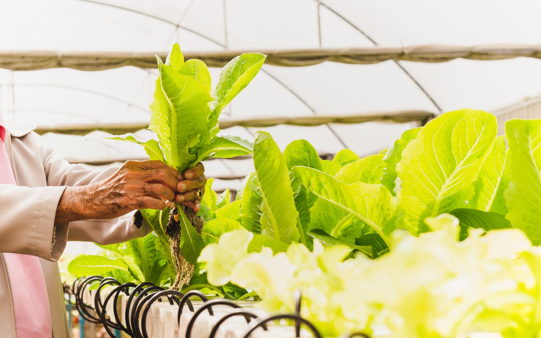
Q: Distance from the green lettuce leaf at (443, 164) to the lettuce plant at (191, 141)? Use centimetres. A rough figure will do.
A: 44 centimetres.
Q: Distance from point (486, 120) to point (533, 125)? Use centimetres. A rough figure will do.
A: 6 centimetres.
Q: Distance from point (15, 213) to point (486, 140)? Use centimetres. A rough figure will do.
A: 89 centimetres.
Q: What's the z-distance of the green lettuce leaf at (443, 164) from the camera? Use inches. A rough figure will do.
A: 37 inches.
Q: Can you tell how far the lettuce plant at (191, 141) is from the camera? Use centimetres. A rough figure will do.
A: 120 centimetres.
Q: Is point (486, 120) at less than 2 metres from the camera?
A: Yes.
